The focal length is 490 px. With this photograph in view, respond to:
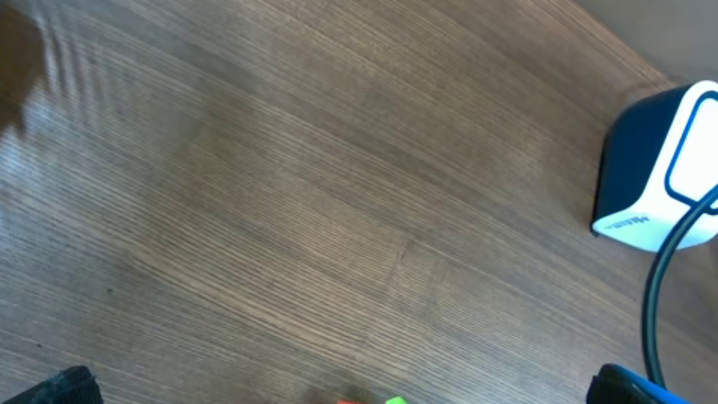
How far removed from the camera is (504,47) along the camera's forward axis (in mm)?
426

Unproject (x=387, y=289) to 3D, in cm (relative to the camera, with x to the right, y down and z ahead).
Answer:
(2.0, 6.2, 34.8)

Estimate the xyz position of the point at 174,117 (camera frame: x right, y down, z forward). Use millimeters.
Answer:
(-119, -54, 315)

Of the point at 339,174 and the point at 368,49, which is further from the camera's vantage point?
the point at 368,49

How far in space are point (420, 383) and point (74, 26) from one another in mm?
327

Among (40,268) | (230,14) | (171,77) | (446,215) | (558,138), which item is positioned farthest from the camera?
(558,138)

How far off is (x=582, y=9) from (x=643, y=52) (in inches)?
3.16

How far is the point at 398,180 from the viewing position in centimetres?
36.6

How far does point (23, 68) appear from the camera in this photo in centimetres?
28.7

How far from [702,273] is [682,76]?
0.646 ft

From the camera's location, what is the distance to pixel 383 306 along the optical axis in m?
0.345

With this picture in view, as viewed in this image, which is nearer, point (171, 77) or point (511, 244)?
point (171, 77)

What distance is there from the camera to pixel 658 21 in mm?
460

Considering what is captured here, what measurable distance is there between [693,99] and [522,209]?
14.7cm

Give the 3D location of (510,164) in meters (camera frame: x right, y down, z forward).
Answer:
(0.124, -0.031, 0.407)

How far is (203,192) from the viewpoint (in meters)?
0.313

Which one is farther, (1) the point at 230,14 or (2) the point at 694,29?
(2) the point at 694,29

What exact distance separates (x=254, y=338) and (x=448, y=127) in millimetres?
216

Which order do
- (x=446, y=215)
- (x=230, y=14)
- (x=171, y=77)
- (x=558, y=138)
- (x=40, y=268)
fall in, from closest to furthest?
(x=40, y=268) < (x=171, y=77) < (x=230, y=14) < (x=446, y=215) < (x=558, y=138)

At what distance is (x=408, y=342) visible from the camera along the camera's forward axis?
34.7 centimetres

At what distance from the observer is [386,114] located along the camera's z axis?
373 millimetres

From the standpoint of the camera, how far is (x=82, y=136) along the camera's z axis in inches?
11.50

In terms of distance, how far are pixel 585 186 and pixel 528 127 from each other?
75 mm
